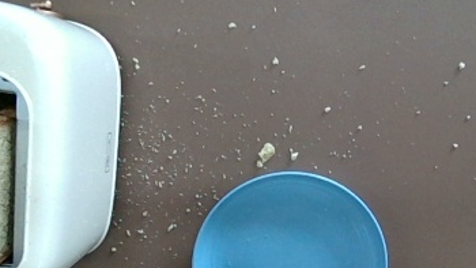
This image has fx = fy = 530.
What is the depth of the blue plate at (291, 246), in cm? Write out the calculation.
Physical size ≈ 19.6 cm
Edge pixels: (193, 265), (386, 265)
Apparent size = 386 − 193 = 193 px
Distance = focal length × physical size / apparent size = 530 × 19.6 / 193 = 53.8 cm
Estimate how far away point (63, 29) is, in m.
0.401
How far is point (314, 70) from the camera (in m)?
0.523
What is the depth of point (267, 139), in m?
0.535
